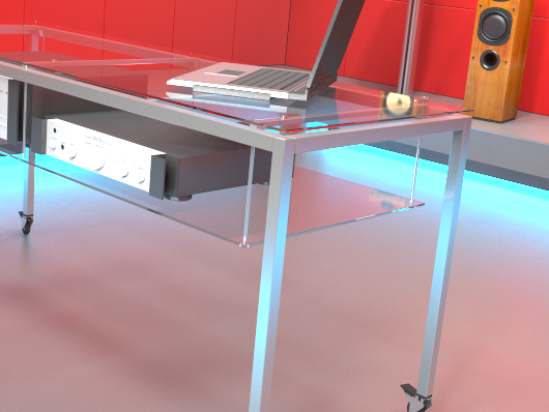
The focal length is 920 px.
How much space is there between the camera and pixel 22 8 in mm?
4541

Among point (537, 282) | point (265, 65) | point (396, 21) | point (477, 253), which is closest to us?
point (537, 282)

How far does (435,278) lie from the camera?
1897mm

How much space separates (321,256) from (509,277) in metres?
0.61

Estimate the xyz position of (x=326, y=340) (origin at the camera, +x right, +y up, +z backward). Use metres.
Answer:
(0.13, -0.35, -2.39)

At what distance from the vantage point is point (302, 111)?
1.60 m

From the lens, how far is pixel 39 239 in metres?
2.94

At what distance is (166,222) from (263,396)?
70.0 inches

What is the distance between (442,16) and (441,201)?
1699 mm

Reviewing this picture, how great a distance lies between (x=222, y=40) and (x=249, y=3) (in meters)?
0.31

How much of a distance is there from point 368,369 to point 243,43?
3809 mm

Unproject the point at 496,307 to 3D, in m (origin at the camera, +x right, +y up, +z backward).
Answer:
(0.65, -0.30, -2.73)

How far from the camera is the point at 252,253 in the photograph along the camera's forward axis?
119 inches

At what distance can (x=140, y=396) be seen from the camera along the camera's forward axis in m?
1.99

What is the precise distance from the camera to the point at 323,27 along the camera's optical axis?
5.81 meters

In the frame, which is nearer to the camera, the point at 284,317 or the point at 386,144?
the point at 284,317

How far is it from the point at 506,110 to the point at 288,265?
2.02m

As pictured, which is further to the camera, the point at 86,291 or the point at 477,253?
the point at 477,253

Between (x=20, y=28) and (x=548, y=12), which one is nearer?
(x=20, y=28)

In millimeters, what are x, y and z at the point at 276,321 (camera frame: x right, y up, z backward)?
(2, -189, -1511)

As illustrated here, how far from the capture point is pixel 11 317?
2332mm

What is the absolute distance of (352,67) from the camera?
5.70 m

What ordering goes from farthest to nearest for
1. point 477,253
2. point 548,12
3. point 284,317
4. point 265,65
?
point 265,65 → point 548,12 → point 477,253 → point 284,317
